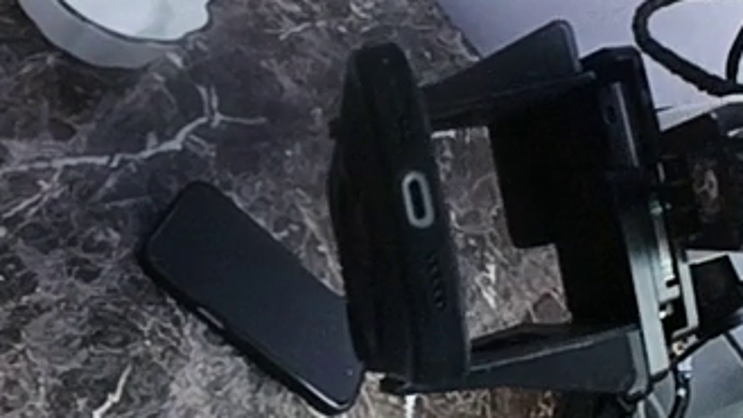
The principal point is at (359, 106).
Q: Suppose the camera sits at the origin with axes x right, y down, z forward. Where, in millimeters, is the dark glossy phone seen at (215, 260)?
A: (-81, 86, 424)
